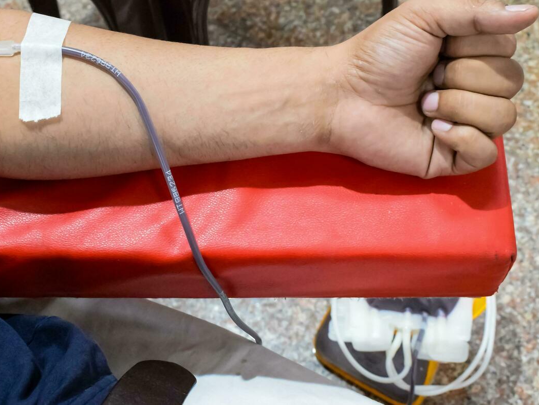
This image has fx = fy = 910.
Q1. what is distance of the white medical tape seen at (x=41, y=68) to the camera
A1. about 54.0 cm

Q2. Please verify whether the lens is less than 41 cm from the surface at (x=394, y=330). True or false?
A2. false

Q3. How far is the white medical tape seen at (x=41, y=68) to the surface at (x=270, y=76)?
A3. about 13.8 cm

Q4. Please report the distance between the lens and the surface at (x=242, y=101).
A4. about 55.8 cm

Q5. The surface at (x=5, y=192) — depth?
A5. about 55.9 cm

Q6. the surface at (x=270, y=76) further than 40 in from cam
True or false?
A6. false

